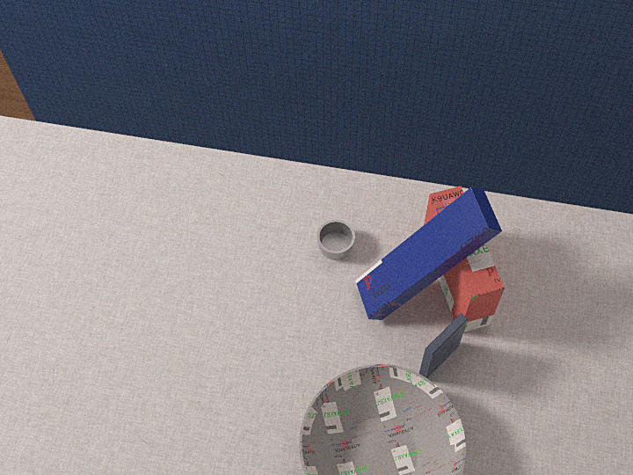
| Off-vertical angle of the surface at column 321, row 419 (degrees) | 46 degrees |
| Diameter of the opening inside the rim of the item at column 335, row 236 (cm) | 3.5 cm |
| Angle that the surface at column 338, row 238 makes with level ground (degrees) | 0 degrees |
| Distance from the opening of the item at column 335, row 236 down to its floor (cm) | 1.9 cm |
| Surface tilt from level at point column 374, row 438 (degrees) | 0 degrees |
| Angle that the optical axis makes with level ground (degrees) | 61 degrees |
